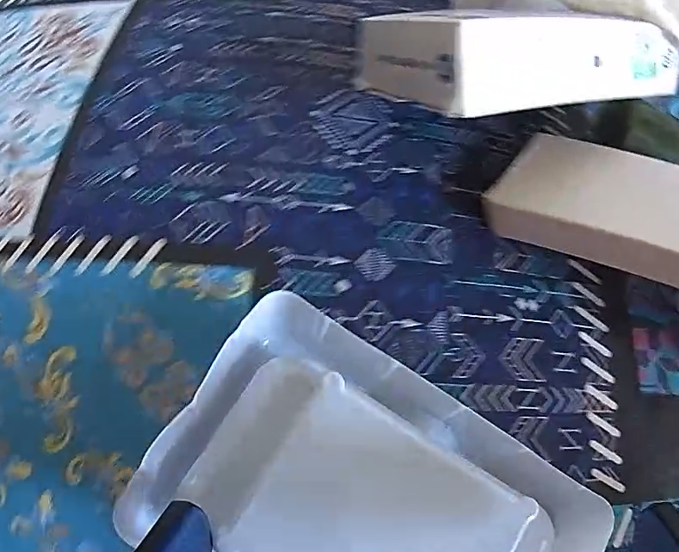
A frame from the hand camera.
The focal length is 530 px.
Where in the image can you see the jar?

I'd need a view that shows the jar, and this one doesn't.

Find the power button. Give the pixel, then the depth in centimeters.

I don't see a power button.

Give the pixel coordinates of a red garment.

I can't spot any red garment.

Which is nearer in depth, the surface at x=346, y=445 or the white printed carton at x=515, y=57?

The surface at x=346, y=445

